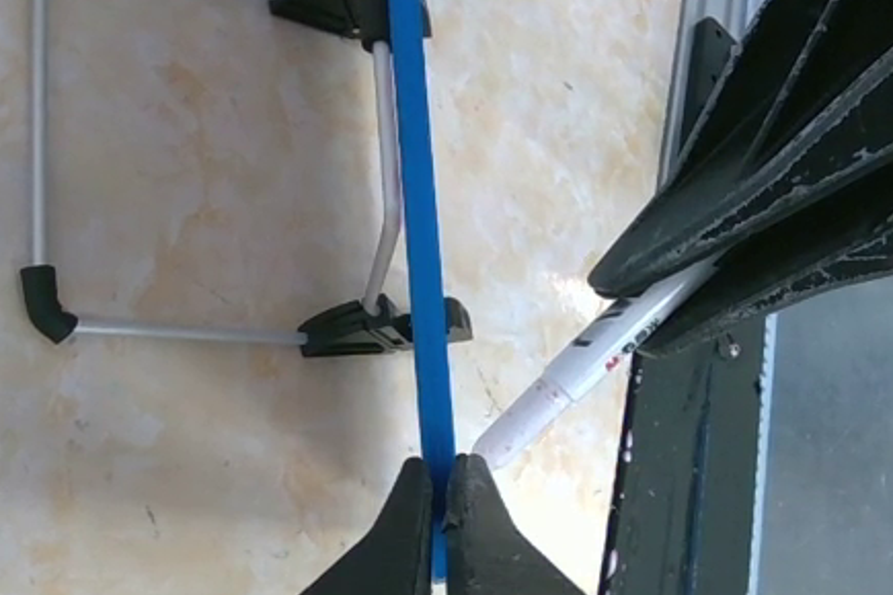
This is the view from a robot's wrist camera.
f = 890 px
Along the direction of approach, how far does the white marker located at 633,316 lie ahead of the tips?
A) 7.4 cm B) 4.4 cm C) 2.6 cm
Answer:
B
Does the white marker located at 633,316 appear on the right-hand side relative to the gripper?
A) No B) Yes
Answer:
B
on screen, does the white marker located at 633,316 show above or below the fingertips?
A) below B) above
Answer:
B
